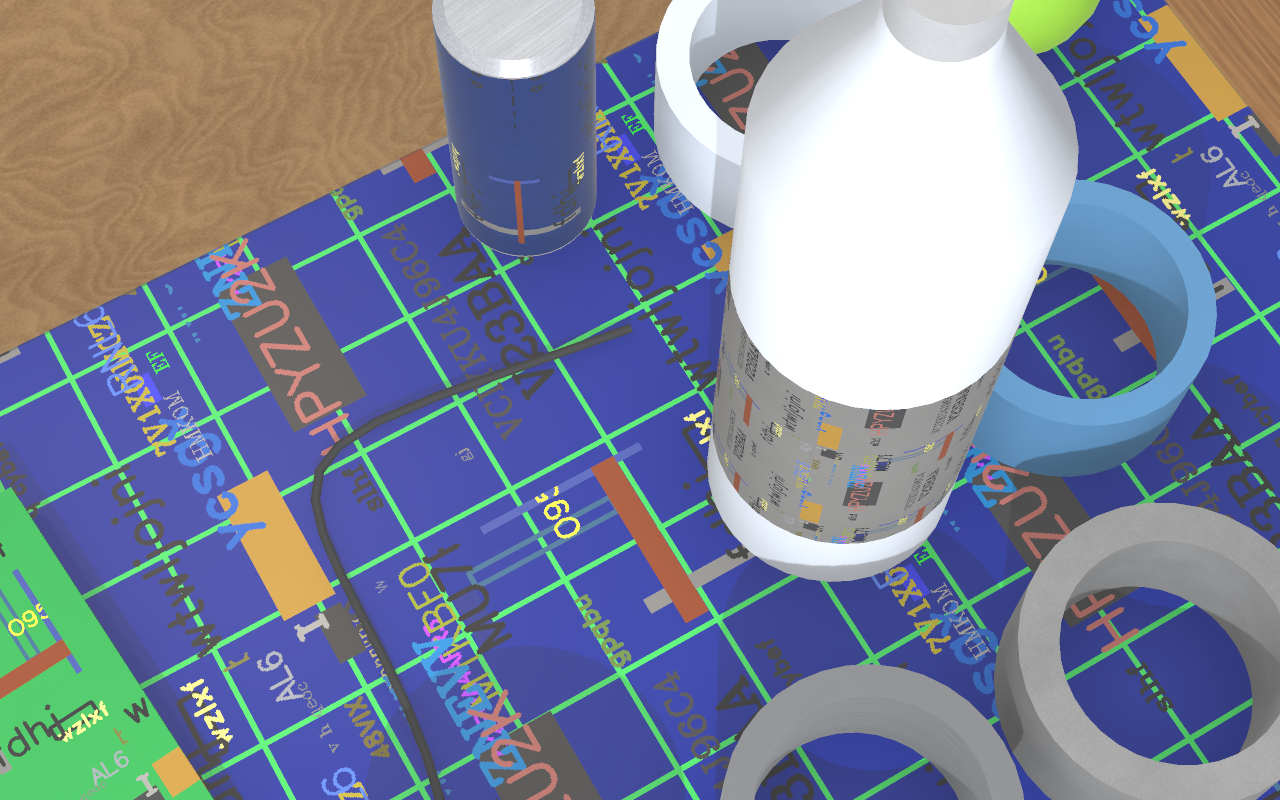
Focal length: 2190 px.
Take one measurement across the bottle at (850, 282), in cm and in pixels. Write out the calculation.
Physical size ~ 8.5 cm
Edge pixels: (729, 268), (1027, 303)
Size in pixels = sqrt((1027 - 729)**2 + (303 - 268)**2) = 300 px
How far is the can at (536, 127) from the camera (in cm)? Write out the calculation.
Physical size ~ 5.1 cm
Edge pixels: (447, 128), (595, 127)
Size in pixels = sqrt((595 - 447)**2 + (128 - 127)**2) = 148 px
Distance = focal length * physical size / size in pixels = 2190 * 5.1 / 148 = 75.5 cm
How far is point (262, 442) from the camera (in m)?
0.790
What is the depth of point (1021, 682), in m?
0.713
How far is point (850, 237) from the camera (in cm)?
55.3
